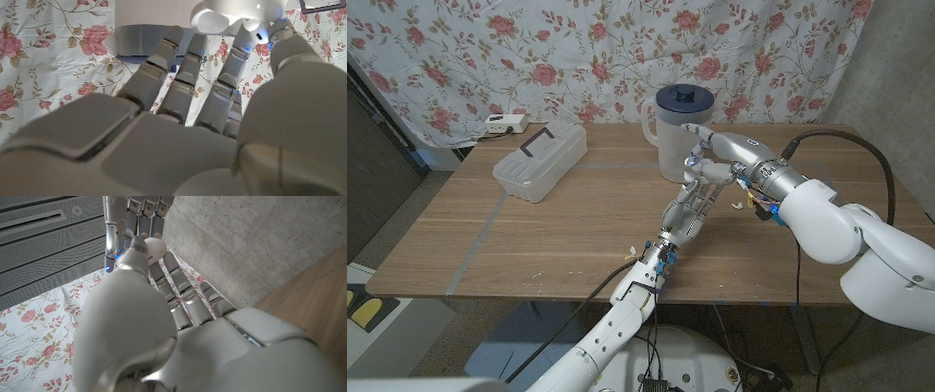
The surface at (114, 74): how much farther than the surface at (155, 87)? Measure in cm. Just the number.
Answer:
56.4
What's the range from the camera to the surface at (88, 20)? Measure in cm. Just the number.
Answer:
65.0
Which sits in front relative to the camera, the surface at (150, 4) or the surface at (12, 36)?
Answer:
surface at (150, 4)
